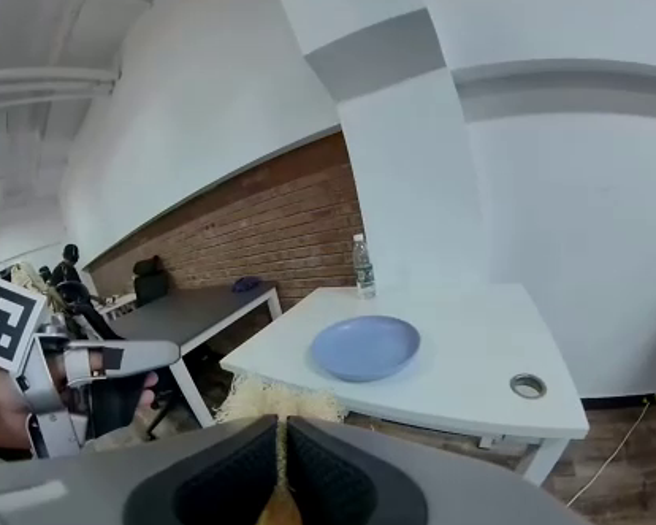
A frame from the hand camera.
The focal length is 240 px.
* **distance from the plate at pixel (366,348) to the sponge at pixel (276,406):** 0.48 metres
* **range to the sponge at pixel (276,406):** 0.10 metres
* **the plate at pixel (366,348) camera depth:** 0.55 metres
